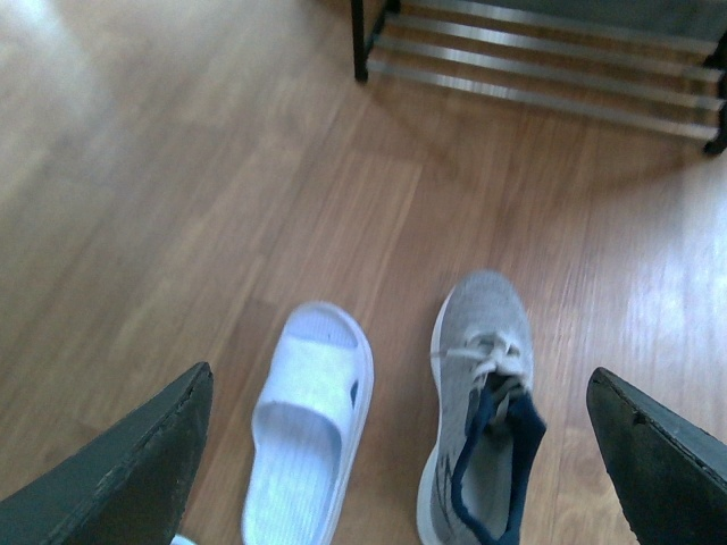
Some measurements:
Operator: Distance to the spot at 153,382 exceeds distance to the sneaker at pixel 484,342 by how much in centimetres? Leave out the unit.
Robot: 7.8
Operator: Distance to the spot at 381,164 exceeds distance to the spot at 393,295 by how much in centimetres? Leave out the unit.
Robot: 8.8
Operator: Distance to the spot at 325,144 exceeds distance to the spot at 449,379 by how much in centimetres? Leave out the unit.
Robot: 22.1
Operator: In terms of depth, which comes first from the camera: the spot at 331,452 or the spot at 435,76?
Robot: spot at 331,452
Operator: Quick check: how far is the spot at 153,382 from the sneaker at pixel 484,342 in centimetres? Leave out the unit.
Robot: 34.5
